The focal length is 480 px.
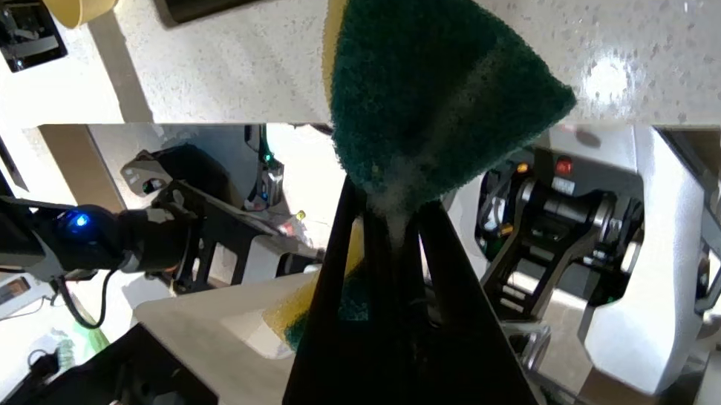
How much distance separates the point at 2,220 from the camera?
45.1 cm

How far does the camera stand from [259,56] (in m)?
0.392

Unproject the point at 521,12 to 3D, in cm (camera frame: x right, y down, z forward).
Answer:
(8.2, -9.8, 24.6)

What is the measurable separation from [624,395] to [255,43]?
1115 millimetres

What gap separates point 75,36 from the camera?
0.609 meters

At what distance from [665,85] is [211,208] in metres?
0.545

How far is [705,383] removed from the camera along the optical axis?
105.1 cm

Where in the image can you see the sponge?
(435, 93)

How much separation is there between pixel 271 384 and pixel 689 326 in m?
0.933

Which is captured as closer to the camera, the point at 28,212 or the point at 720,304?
the point at 28,212

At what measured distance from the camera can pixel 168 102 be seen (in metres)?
0.531

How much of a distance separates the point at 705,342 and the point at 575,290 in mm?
321

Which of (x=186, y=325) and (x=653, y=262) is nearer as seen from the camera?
(x=186, y=325)

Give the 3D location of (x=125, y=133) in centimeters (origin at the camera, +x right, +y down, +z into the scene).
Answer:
(-142.3, -42.0, 280.5)

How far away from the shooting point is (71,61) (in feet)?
2.131

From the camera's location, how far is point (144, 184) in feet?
7.576

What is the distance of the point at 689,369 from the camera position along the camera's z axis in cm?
110.5

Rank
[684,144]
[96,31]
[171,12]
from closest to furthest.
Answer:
1. [171,12]
2. [96,31]
3. [684,144]
